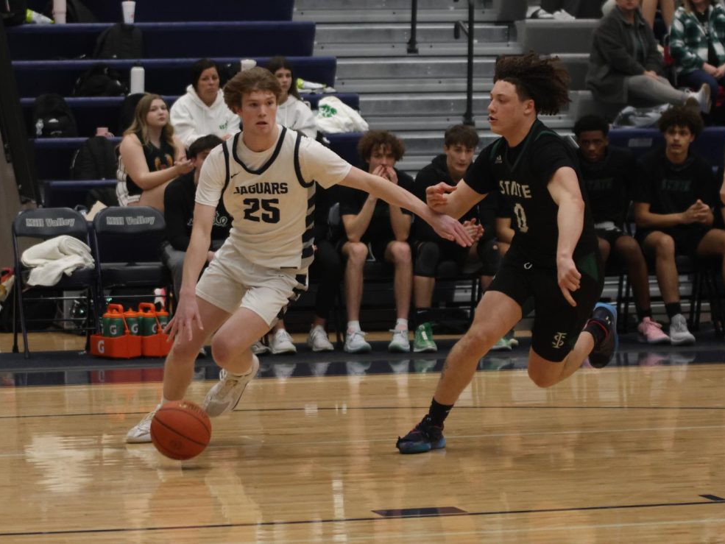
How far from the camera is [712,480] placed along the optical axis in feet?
34.2

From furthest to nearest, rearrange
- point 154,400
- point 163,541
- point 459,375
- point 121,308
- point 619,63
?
point 619,63 → point 121,308 → point 154,400 → point 459,375 → point 163,541

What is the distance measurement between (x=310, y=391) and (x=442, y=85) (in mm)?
9901

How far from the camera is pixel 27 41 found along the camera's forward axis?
77.2 ft

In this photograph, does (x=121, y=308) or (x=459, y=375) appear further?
(x=121, y=308)

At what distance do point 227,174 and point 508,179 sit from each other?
1235 mm

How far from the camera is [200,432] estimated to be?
35.2 ft

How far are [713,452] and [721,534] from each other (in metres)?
2.69

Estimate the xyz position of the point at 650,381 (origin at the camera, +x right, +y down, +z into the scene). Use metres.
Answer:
(1.70, 0.65, 15.28)

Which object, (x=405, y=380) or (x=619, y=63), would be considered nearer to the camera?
(x=405, y=380)

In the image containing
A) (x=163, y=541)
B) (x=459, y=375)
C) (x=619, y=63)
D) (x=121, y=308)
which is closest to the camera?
(x=163, y=541)

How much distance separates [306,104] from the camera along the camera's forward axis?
789 inches

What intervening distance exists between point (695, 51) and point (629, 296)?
3532mm

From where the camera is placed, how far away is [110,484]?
10.4 m

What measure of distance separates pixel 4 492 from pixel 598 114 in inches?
510

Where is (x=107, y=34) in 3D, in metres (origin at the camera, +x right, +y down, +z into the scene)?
(-2.25, -2.09, 22.82)

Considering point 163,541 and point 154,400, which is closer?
point 163,541

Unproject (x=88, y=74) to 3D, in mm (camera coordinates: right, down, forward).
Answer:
(-2360, -1700, 22288)

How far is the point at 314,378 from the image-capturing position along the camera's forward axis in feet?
51.7

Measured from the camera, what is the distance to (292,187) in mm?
11477

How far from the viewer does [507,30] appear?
83.6ft

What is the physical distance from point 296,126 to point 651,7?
216 inches

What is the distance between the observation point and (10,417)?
527 inches
